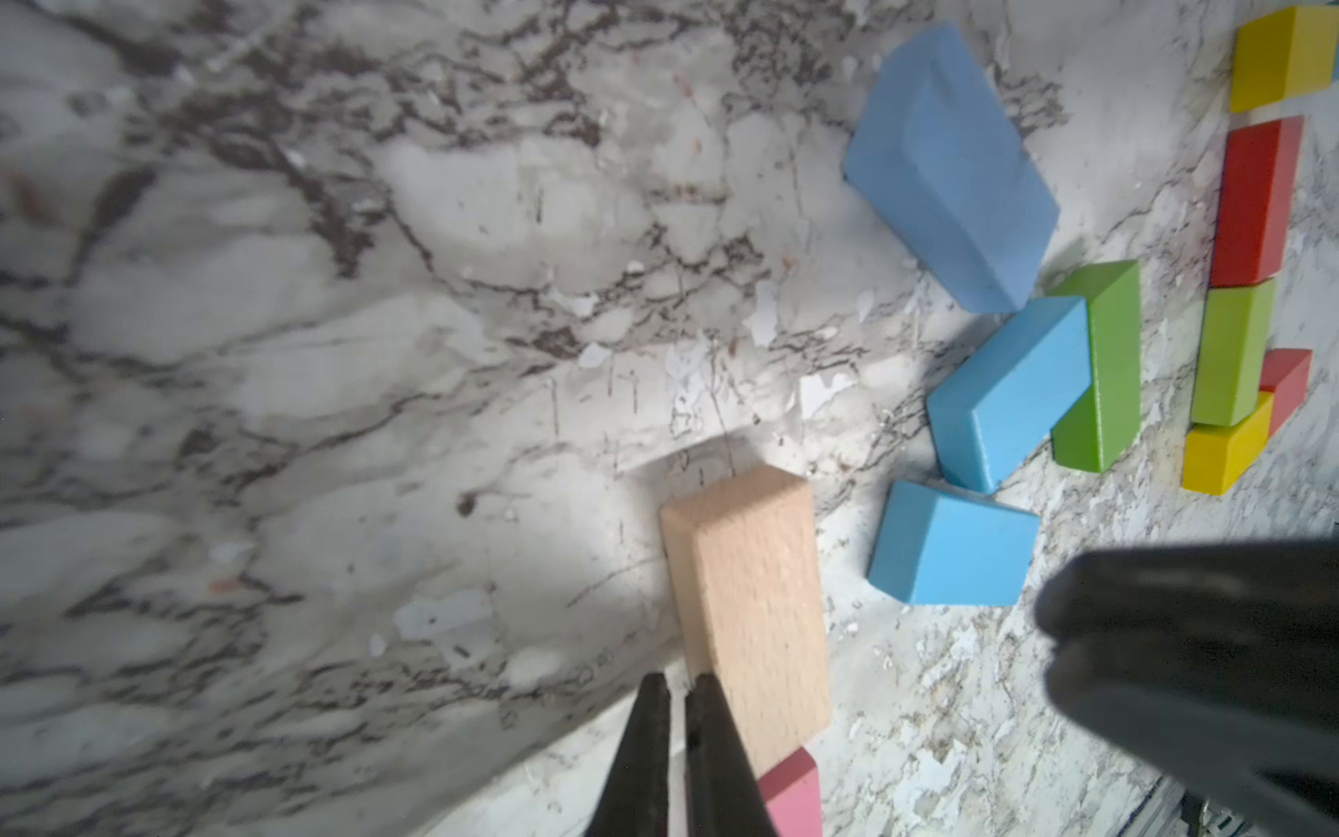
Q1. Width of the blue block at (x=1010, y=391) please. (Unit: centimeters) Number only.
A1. 3.2

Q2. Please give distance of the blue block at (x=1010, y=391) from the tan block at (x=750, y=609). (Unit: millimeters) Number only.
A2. 95

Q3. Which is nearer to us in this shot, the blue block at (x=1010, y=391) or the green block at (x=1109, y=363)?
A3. blue block

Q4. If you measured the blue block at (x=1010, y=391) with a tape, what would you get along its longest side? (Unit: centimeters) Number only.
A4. 6.2

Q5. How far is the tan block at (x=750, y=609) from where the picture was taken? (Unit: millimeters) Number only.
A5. 91

